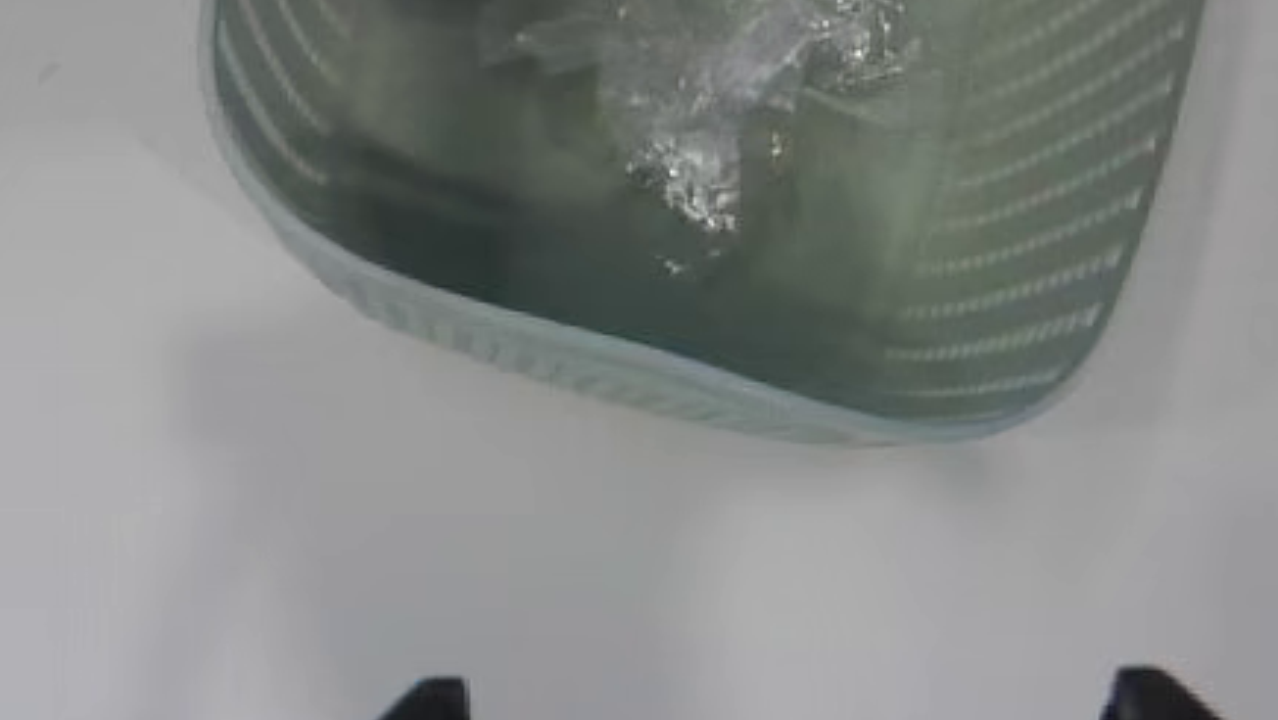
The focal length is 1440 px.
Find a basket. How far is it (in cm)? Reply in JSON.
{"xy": [1026, 324], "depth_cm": 26.6}
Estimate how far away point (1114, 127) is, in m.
0.270
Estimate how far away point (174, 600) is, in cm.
27.6
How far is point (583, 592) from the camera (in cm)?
29.8
